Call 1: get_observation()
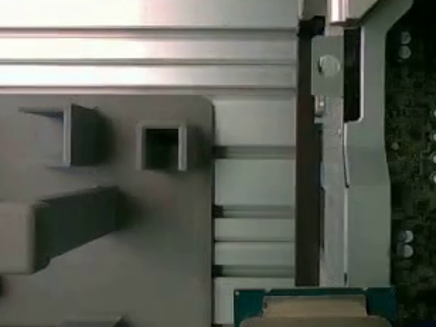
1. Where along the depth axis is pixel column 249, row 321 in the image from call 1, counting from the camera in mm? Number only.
155
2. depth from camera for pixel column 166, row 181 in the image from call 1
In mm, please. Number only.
378
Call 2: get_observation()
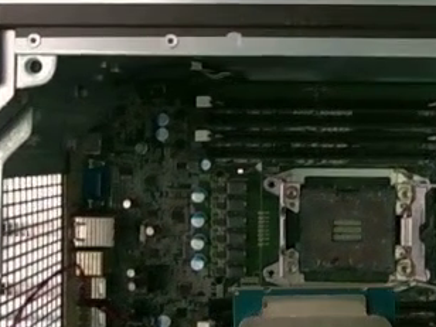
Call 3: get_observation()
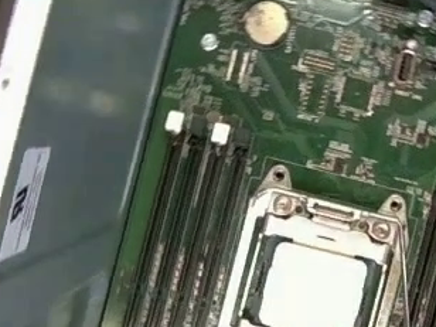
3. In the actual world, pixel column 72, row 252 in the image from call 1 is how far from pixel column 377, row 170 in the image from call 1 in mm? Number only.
245
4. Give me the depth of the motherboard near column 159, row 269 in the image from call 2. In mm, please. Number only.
358
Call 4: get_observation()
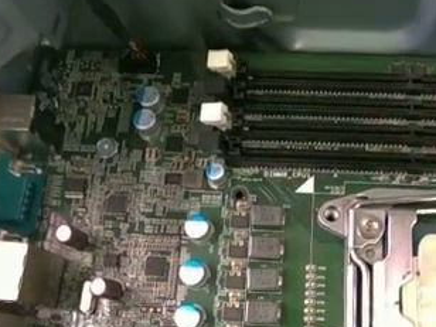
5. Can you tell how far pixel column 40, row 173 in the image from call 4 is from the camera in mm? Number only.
212
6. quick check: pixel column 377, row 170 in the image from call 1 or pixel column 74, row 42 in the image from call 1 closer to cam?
pixel column 377, row 170 in the image from call 1
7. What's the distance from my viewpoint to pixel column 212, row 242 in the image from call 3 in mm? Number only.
264
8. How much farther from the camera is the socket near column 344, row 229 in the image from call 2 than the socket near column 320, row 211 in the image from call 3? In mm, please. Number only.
88
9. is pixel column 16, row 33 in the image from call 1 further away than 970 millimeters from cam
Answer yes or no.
No.
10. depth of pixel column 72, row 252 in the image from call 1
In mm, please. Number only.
387
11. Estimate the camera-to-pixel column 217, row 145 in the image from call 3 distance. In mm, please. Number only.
254
